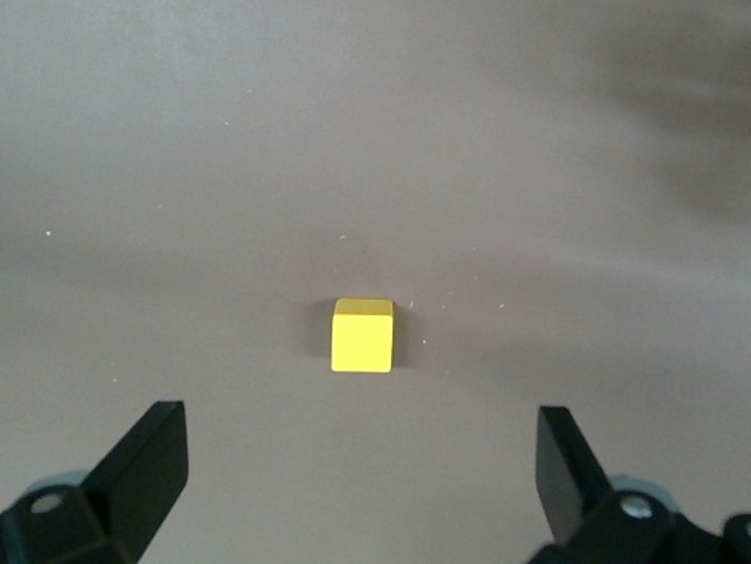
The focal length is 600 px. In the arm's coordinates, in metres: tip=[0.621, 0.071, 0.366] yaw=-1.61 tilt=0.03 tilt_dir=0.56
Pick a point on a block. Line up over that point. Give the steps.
Block: at (362, 336)
Where the gripper would land: (397, 232)
Gap right in the image ≈ -0.029 m
Gap up in the image ≈ -0.078 m
Image right, in the arm's axes = (cos(yaw), sin(yaw)) = (cos(-1.61), sin(-1.61)) = (-0.039, -0.999)
Image up, in the arm's axes = (-sin(yaw), cos(yaw)) = (0.999, -0.039)
Move = gap right × image right + gap up × image up = -0.029 × (-0.039, -0.999) + (-0.078) × (0.999, -0.039) = (-0.077, 0.032) m
Goal = tip + move = (0.621, 0.071) + (-0.077, 0.032) = (0.544, 0.103) m
Distance to move = √((-0.077)² + 0.032²) = 0.083 m
Lined up before the move (within 0.02 m)? 0.083 ≥ 0.02, so no
